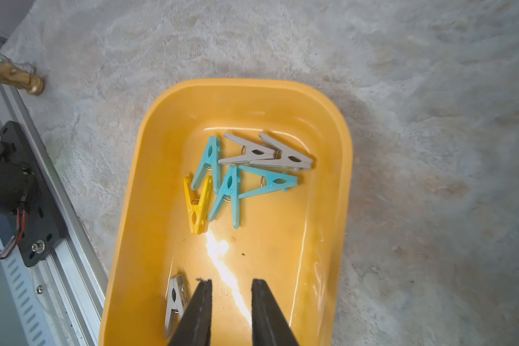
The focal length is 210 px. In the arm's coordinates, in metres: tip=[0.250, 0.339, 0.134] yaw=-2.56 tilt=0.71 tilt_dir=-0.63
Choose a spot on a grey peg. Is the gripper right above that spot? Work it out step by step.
Grey peg: pixel (258, 152)
Where the gripper would land: (266, 248)
Error right in the image ≈ -0.005 m
Error up in the image ≈ 0.083 m
Image right, in the arm's axes = (cos(yaw), sin(yaw)) = (cos(-2.56), sin(-2.56)) = (-0.836, -0.549)
Image up, in the arm's axes = (-sin(yaw), cos(yaw)) = (0.549, -0.836)
Move = error right * image right + error up * image up = -0.005 * (-0.836, -0.549) + 0.083 * (0.549, -0.836) = (0.050, -0.067) m
Goal = tip + move = (0.250, 0.339) + (0.050, -0.067) = (0.300, 0.272) m
Length of the move = sqrt(0.050^2 + (-0.067)^2) = 0.084 m
Lined up (within 0.02 m)? 0.084 >= 0.02, so no
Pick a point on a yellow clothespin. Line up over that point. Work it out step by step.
Yellow clothespin: pixel (197, 209)
Where the gripper would land: (266, 248)
Error right in the image ≈ -0.066 m
Error up in the image ≈ 0.032 m
Image right, in the arm's axes = (cos(yaw), sin(yaw)) = (cos(-2.56), sin(-2.56)) = (-0.836, -0.549)
Image up, in the arm's axes = (-sin(yaw), cos(yaw)) = (0.549, -0.836)
Move = error right * image right + error up * image up = -0.066 * (-0.836, -0.549) + 0.032 * (0.549, -0.836) = (0.073, 0.009) m
Goal = tip + move = (0.250, 0.339) + (0.073, 0.009) = (0.323, 0.348) m
Length of the move = sqrt(0.073^2 + 0.009^2) = 0.074 m
Lined up already (within 0.02 m)? 0.074 >= 0.02, so no
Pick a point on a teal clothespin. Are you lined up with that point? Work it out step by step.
Teal clothespin: pixel (212, 152)
Where the gripper would land: (266, 248)
Error right in the image ≈ -0.052 m
Error up in the image ≈ 0.085 m
Image right, in the arm's axes = (cos(yaw), sin(yaw)) = (cos(-2.56), sin(-2.56)) = (-0.836, -0.549)
Image up, in the arm's axes = (-sin(yaw), cos(yaw)) = (0.549, -0.836)
Move = error right * image right + error up * image up = -0.052 * (-0.836, -0.549) + 0.085 * (0.549, -0.836) = (0.090, -0.043) m
Goal = tip + move = (0.250, 0.339) + (0.090, -0.043) = (0.340, 0.296) m
Length of the move = sqrt(0.090^2 + (-0.043)^2) = 0.100 m
Lined up (within 0.02 m)? 0.100 >= 0.02, so no
